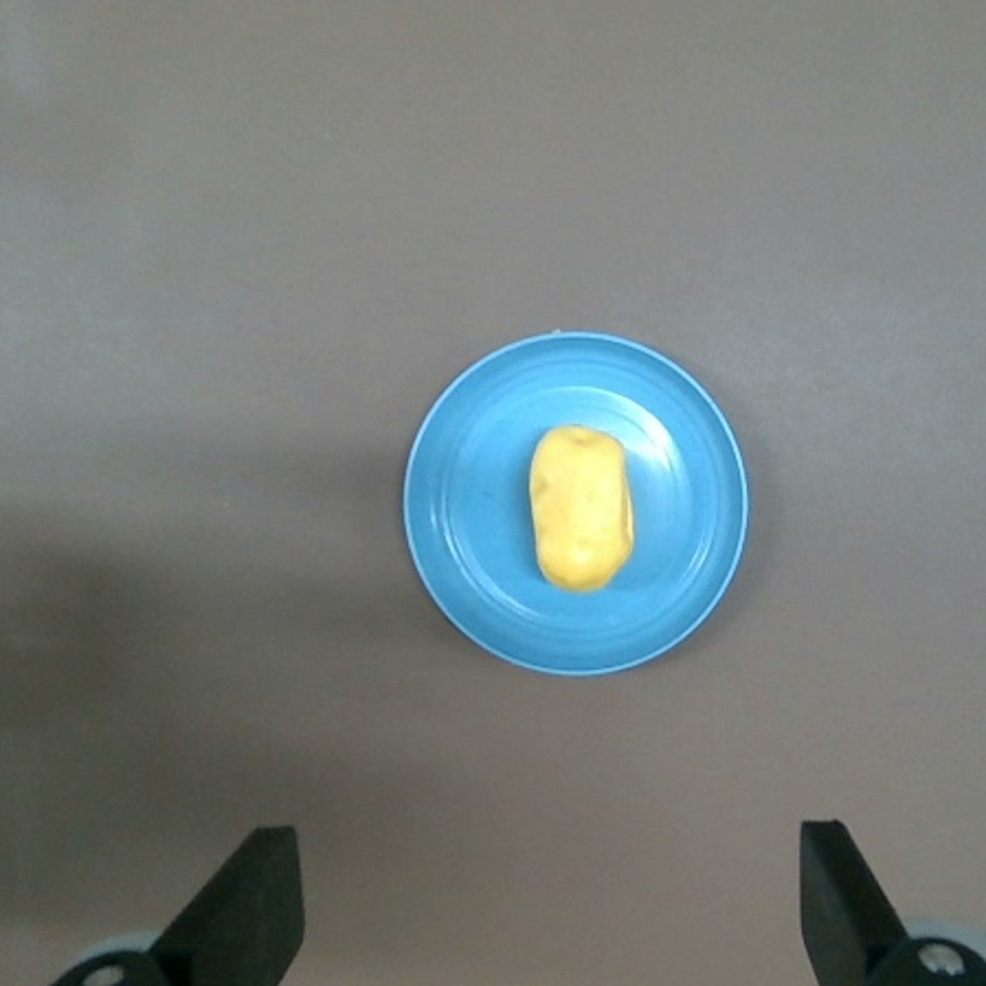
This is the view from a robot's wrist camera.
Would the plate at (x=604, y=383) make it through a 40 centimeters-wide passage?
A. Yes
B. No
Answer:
A. Yes
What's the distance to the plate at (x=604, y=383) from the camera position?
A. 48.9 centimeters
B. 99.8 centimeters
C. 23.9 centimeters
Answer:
A. 48.9 centimeters
